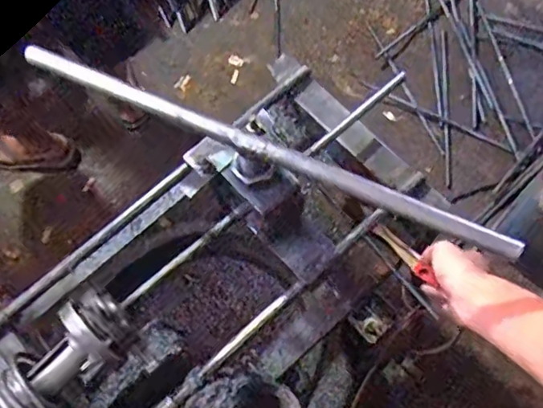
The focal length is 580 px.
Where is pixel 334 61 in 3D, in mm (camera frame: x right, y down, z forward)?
(175, -396, 1603)

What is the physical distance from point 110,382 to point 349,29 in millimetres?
1234

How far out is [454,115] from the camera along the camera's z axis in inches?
60.39

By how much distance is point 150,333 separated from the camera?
2.520 feet

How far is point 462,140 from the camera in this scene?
150.4 cm

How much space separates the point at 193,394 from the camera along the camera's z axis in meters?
0.63

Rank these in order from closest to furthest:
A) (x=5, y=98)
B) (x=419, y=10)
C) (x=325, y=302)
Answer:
(x=325, y=302) → (x=5, y=98) → (x=419, y=10)

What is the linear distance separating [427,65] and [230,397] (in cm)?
120.5

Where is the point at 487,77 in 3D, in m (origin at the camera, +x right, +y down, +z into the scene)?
(0.586, -0.344, 1.568)

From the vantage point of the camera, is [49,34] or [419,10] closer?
[49,34]

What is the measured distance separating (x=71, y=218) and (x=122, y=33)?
52.1cm

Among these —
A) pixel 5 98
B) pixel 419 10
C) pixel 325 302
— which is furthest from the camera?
pixel 419 10

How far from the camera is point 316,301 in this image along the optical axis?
74.1cm

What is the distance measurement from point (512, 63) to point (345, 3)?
1.630 ft

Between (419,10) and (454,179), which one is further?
(419,10)

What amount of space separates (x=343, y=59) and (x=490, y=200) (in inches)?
21.59

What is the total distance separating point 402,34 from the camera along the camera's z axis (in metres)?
1.60

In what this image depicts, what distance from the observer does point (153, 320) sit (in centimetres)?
77.2

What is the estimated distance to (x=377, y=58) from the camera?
1.60 meters

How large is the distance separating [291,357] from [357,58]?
107.8 cm

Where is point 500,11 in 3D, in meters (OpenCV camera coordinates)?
(0.649, -0.546, 1.638)

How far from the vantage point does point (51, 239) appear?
1465mm

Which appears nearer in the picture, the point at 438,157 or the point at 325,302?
the point at 325,302
